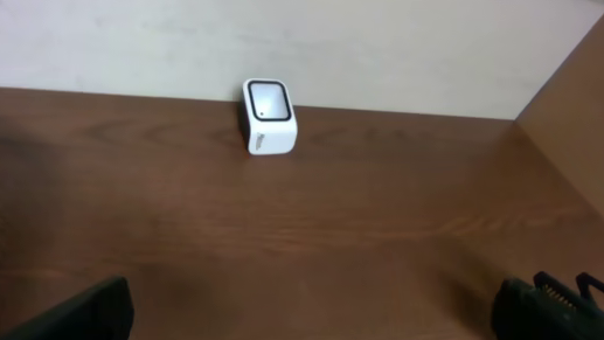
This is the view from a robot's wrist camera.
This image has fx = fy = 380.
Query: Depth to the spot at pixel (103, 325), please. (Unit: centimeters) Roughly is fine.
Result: 9 centimeters.
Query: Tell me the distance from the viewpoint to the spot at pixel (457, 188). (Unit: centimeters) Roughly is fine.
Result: The camera is 79 centimeters from the spot at pixel (457, 188).
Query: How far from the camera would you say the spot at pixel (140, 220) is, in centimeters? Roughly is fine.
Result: Approximately 54 centimeters.
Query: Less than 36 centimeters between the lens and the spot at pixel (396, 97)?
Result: No
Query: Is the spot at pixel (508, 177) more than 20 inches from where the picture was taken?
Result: Yes
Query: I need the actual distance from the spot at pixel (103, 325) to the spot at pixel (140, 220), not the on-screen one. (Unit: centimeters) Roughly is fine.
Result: Around 48 centimeters.
